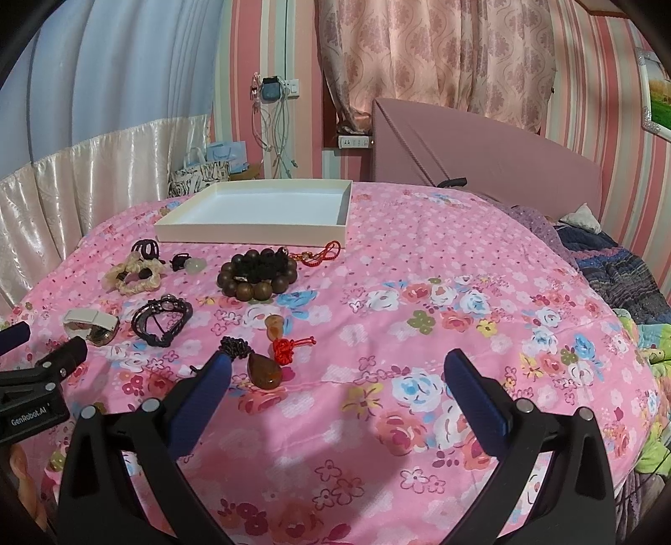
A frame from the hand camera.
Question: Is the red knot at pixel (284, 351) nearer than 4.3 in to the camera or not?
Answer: No.

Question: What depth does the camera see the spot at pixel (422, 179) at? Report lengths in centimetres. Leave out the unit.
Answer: 111.3

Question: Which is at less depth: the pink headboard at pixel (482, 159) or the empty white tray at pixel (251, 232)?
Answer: empty white tray

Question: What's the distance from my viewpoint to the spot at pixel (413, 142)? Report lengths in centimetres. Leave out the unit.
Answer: 104.0

